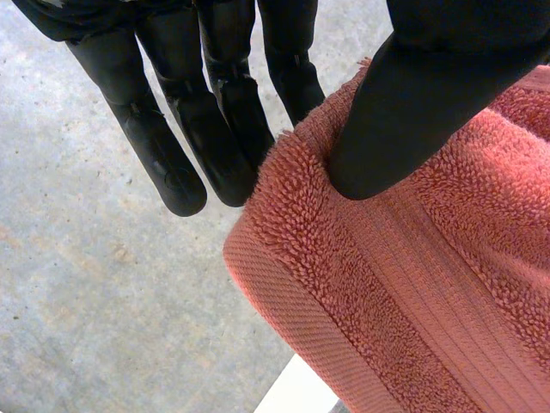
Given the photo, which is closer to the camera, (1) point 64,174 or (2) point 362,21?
(1) point 64,174

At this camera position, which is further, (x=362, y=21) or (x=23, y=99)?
(x=362, y=21)

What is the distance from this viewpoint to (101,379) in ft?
2.041

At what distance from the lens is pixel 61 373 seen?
606mm

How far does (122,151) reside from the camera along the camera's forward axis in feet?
2.186

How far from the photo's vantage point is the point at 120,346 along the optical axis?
0.635 m

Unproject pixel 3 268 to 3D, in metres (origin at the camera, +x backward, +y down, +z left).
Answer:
(-0.597, 0.105, 0.486)

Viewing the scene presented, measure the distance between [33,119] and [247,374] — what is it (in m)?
0.651

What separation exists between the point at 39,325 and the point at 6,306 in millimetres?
65

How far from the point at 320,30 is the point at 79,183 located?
0.638 metres

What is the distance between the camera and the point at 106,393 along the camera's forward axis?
0.622 meters

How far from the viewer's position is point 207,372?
2.203 ft

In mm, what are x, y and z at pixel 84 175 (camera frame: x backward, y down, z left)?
(-645, -64, 368)

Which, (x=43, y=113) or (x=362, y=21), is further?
(x=362, y=21)

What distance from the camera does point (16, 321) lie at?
1.952 feet

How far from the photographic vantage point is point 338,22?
0.825m

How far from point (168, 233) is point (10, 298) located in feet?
0.956

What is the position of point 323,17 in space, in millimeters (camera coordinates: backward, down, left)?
(-814, -466, -116)

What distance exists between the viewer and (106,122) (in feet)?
2.177

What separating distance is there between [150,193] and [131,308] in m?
0.227

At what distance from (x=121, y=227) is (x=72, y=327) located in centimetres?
20.1
